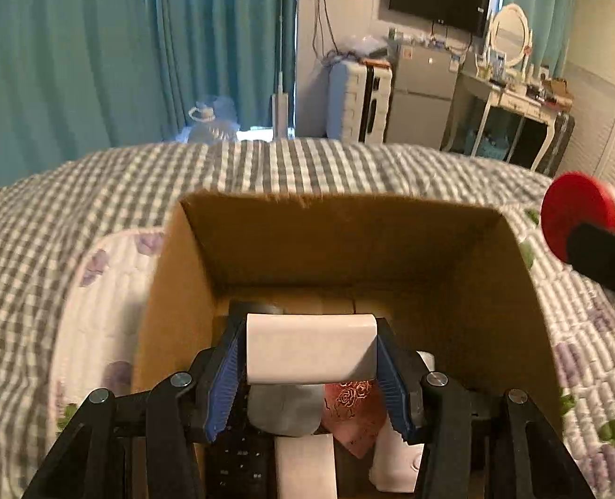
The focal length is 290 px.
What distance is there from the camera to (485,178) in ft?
1.210

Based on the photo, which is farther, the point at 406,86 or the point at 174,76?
the point at 174,76

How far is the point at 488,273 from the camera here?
0.611 feet

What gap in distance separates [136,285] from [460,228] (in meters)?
0.271

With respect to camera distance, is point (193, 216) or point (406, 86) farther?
point (406, 86)

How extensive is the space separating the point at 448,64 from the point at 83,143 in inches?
75.17

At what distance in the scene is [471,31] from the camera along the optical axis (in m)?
1.320

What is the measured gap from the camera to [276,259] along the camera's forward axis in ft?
0.685

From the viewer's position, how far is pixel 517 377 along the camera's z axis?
14.0cm

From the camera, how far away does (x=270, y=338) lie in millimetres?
95

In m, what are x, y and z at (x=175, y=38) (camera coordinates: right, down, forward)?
(-0.882, -1.408, 1.388)

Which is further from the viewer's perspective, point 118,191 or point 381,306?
point 118,191

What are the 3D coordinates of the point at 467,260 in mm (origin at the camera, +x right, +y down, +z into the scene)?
(134, 9, 214)

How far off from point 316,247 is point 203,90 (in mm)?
2021

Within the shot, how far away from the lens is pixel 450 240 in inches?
7.91

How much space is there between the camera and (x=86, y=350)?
171 mm

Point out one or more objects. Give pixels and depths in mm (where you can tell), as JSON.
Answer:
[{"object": "white bottle", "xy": [396, 460], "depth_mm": 131}, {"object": "black remote", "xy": [239, 460], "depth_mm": 151}, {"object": "red-capped canister", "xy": [581, 216]}, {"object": "small white box", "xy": [305, 469], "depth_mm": 147}, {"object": "grey checked blanket", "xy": [37, 235]}, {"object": "pink patterned packet", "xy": [356, 413], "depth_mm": 181}]

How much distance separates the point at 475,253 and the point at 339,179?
0.185 m
